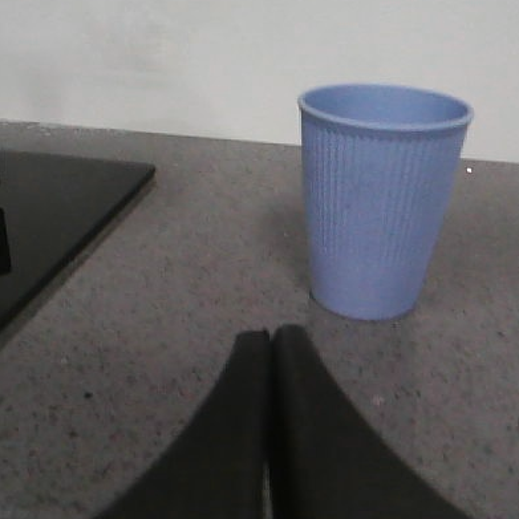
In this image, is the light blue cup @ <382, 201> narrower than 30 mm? no
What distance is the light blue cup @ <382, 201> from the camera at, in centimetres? 28.8
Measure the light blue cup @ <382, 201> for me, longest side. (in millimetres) 122
